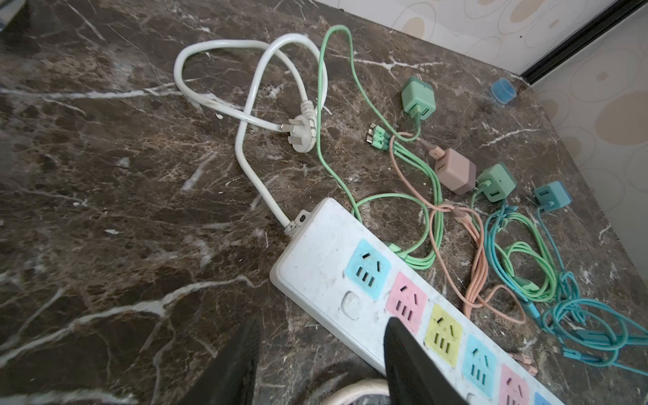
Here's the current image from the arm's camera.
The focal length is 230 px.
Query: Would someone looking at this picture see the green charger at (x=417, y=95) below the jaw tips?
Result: No.
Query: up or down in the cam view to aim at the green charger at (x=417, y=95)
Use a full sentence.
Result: Judging by the wrist camera, the tool tip reaches alignment with the green charger at (x=417, y=95) by moving up.
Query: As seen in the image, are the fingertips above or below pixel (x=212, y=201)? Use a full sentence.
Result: In the image, the fingertips are below pixel (x=212, y=201).
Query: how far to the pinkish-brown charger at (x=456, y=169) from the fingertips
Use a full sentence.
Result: The pinkish-brown charger at (x=456, y=169) lies roughly 0.273 m from the fingertips.
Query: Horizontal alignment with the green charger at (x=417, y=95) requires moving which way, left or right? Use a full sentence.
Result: To reach the green charger at (x=417, y=95), the hand has to go right.
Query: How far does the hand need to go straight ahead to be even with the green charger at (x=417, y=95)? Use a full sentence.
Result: Depth-wise, along the approach, the green charger at (x=417, y=95) lies in front of the fingers by 0.275 m.
